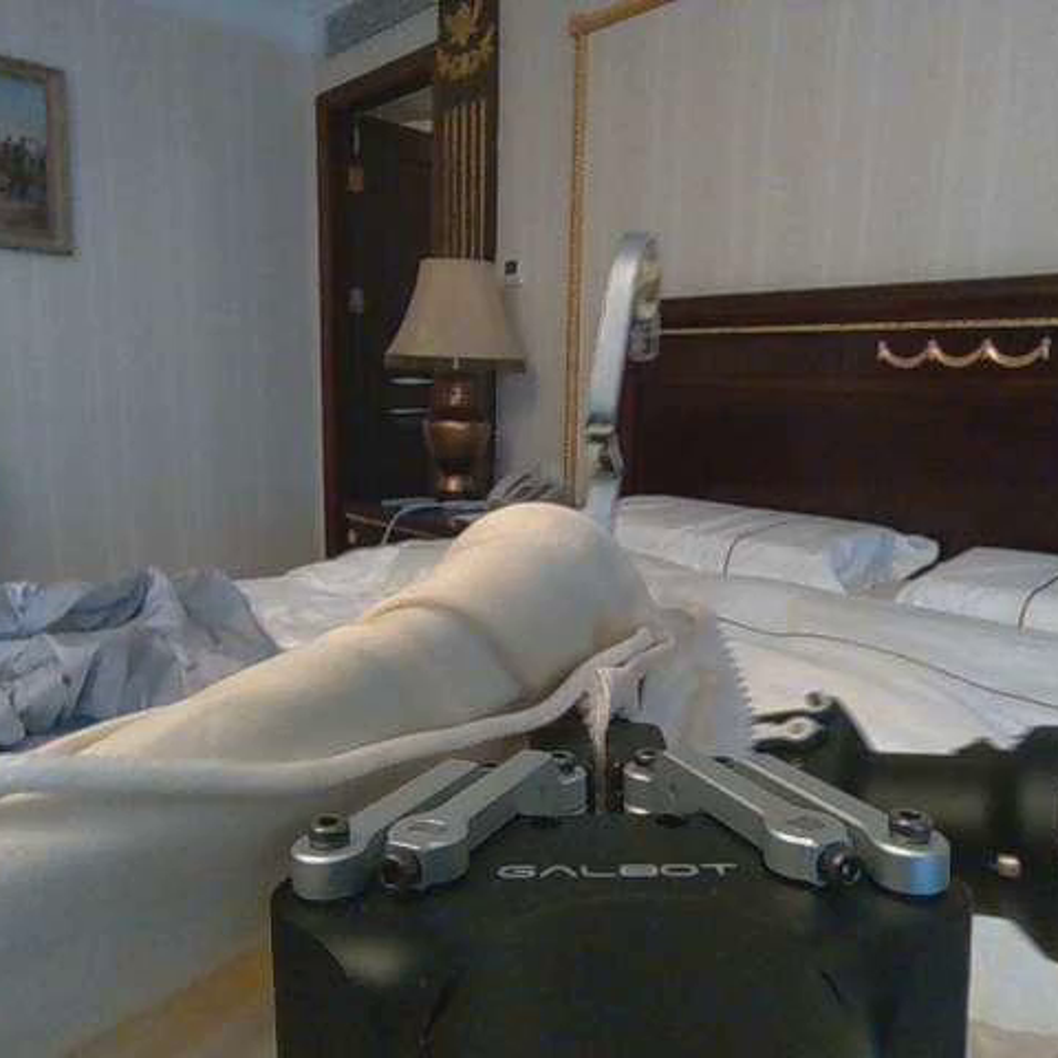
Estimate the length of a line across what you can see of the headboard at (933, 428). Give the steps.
True size ≈ 52.5 cm
Edges: (933, 283), (933, 536)
Size in the image = 536 - 283 = 253 px
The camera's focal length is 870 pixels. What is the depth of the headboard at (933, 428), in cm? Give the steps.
Distance from the camera = focal length × true size / size in the image = 870 × 52.5 / 253 = 180.5 cm
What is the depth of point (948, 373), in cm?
177.9
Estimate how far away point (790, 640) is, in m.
1.097
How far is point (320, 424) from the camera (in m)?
3.765
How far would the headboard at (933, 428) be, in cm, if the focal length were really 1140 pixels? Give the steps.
Distance from the camera = focal length × true size / size in the image = 1140 × 52.5 / 253 = 236.6 cm
